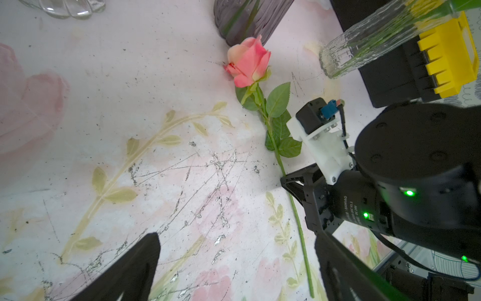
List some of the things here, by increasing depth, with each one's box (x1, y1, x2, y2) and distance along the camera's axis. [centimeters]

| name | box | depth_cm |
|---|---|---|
| clear glass vase | [214, 0, 294, 46] | 24.4 |
| clear glass vase | [319, 0, 466, 79] | 28.9 |

